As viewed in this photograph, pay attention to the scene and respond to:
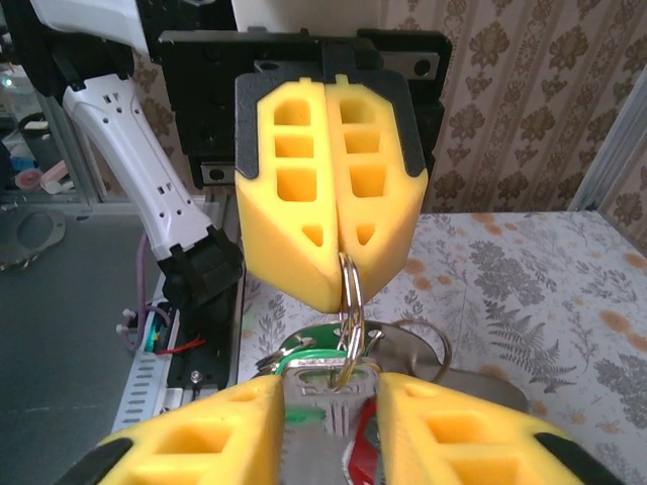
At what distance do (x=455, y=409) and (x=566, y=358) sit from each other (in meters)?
0.561

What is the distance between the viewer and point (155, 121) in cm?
67.7

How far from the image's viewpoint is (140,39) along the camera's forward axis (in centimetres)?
26.8

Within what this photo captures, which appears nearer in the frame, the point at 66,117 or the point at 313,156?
the point at 313,156

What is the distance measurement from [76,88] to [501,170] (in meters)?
0.741

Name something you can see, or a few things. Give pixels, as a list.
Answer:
- keys [327, 390]
- keyring [351, 302]

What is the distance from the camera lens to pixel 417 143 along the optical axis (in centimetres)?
10.9

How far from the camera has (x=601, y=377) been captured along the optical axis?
50.6 cm

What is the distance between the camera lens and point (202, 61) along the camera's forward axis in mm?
128

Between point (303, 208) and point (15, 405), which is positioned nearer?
point (303, 208)

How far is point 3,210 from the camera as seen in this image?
69.4 cm

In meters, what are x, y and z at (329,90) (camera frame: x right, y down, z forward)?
(0.001, -0.045, 0.116)

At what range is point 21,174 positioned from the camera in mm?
769

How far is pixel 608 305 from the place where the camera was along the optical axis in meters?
0.605

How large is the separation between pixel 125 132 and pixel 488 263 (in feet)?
1.870

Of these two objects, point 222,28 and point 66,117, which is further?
point 66,117

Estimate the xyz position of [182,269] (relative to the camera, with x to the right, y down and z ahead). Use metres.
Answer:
(-0.157, 0.030, 0.429)

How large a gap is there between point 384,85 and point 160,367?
1.564ft
